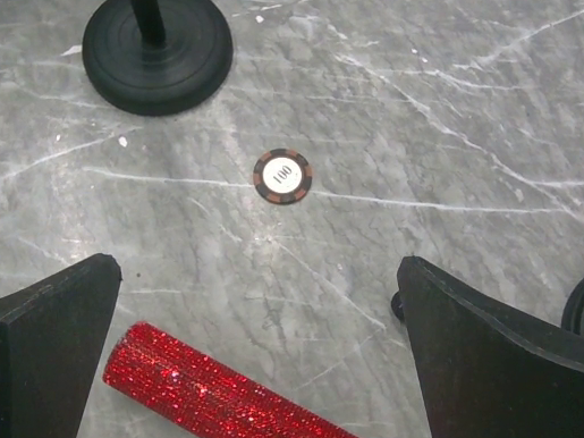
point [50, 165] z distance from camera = 0.33 meters
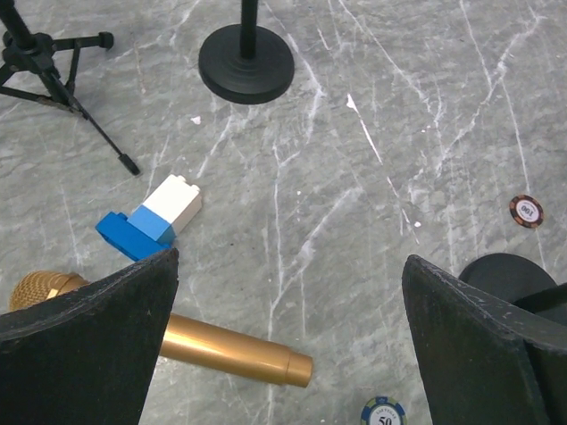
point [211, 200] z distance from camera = 0.38 meters
